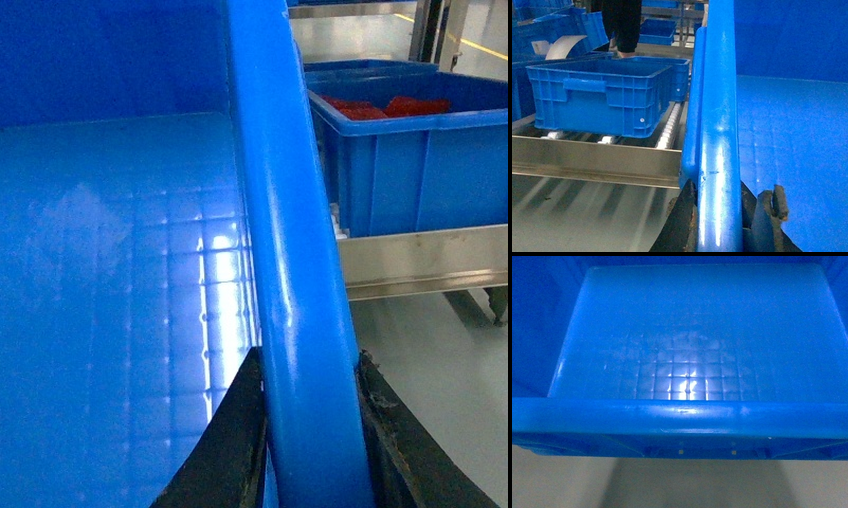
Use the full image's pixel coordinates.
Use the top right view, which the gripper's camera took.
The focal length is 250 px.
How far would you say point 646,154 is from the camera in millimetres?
603

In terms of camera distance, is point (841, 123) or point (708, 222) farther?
point (841, 123)

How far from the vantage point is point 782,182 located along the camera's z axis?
24.4 centimetres

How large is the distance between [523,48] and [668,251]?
1.335 meters

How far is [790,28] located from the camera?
10.39 inches

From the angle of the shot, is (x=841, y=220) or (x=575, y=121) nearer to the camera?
(x=841, y=220)

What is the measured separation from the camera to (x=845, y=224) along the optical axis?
225 millimetres

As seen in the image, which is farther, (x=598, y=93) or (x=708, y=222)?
(x=598, y=93)

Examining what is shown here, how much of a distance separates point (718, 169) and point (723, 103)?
0.103 ft

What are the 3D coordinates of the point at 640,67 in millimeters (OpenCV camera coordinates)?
(-163, -243, 1055)

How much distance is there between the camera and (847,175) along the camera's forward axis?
0.251 metres

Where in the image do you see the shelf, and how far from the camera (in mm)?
(581, 159), 632 mm

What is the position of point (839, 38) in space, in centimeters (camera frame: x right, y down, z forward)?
(17.6, -9.6, 26.8)

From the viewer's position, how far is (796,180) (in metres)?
0.245

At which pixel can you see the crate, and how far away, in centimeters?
[604,97], 65.8 centimeters

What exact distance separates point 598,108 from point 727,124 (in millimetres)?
617

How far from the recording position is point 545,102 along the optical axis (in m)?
0.679

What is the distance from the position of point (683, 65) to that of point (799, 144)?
33.39 inches

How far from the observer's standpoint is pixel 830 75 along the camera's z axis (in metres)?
0.304
